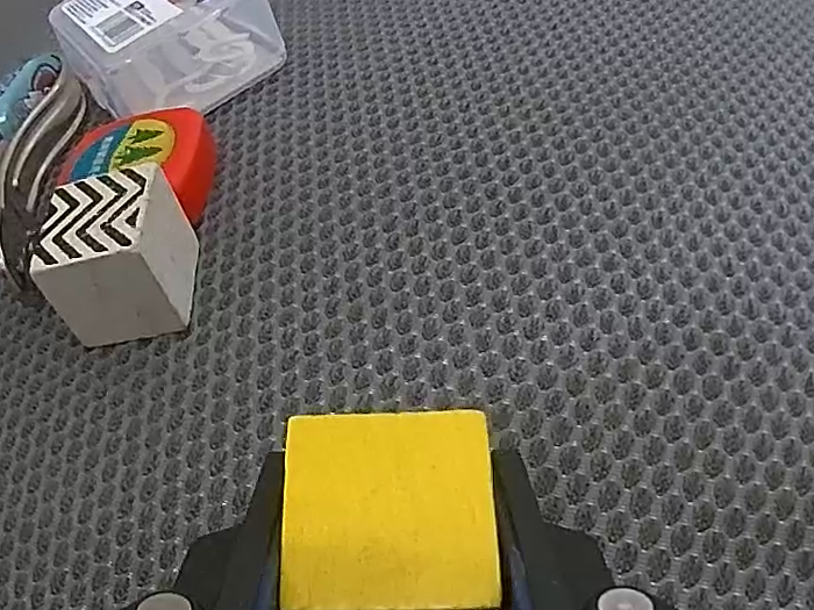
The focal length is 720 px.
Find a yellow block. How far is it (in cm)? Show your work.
Position in the image: (387, 512)
Endpoints: (281, 517), (495, 517)
Apparent size = 495 - 281 = 214 px
Real size ≈ 3.0 cm
Depth = focal length · real size / apparent size = 720 · 3.0 / 214 = 10.1 cm
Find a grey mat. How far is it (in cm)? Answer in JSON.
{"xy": [804, 260], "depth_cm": 15.2}
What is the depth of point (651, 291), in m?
0.16
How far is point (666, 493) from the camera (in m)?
0.13
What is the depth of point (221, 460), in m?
0.15
